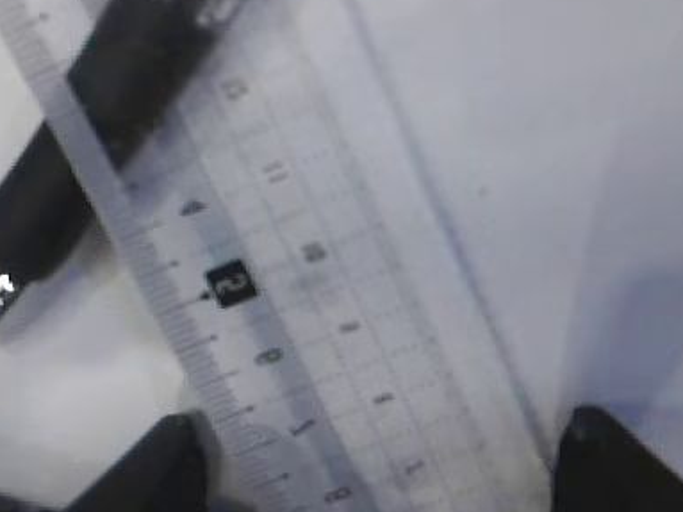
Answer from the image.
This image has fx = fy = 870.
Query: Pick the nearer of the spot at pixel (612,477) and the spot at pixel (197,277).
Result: The spot at pixel (612,477)
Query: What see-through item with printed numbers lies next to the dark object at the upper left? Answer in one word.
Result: Ruler
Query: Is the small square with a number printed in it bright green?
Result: No, the square is black.
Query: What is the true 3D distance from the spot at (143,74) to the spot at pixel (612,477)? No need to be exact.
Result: 7 centimetres
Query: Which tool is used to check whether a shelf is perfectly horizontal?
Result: A spirit level
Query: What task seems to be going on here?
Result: Picking up or moving a ruler
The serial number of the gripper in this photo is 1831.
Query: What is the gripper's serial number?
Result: 1831
